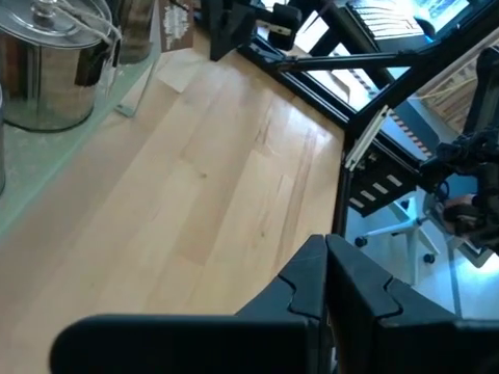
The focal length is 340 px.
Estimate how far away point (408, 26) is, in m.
1.126
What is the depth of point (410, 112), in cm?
327.2
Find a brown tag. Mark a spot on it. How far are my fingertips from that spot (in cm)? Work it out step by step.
Where the fingertips would meet: pixel (322, 249), depth ≈ 11.0 cm
Brown tag: pixel (182, 17), depth ≈ 30.6 cm
Forward = object depth − fingertip depth = 30.6 − 11.0 = 19.6 cm
Right of the fingertips ≈ -11.0 cm
Down from the fingertips ≈ -17.8 cm
Total distance = √(forward² + right² + down²) = √(19.6² + (-11.0)² + (-17.8)²) = 28.7 cm
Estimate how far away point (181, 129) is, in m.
0.508
